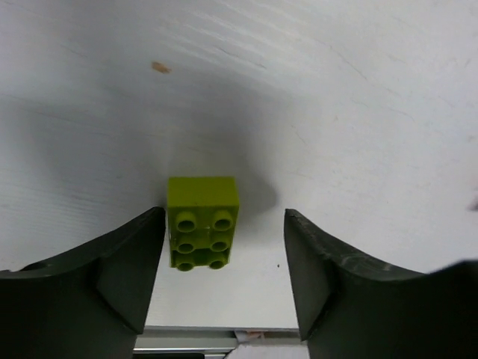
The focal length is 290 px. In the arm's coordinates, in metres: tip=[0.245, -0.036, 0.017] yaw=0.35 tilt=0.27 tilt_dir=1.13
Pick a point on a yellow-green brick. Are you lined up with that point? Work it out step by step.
Yellow-green brick: at (202, 222)
Where the gripper would land: (222, 215)
Gap right in the image ~ -0.011 m
Gap up in the image ~ 0.010 m, after correcting for the viewing angle (in raw pixels, the point is below the landing spot)
Image right, in the arm's axes = (cos(yaw), sin(yaw)) = (cos(0.35), sin(0.35)) = (0.939, 0.343)
Image up, in the arm's axes = (-sin(yaw), cos(yaw)) = (-0.343, 0.939)
Move = gap right * image right + gap up * image up = -0.011 * (0.939, 0.343) + 0.010 * (-0.343, 0.939) = (-0.014, 0.006) m
New position = tip + move = (0.245, -0.036) + (-0.014, 0.006) = (0.231, -0.030) m
Length of the move = sqrt((-0.014)**2 + 0.006**2) = 0.015 m
Lined up (within 0.02 m)? 0.015 < 0.02, so yes
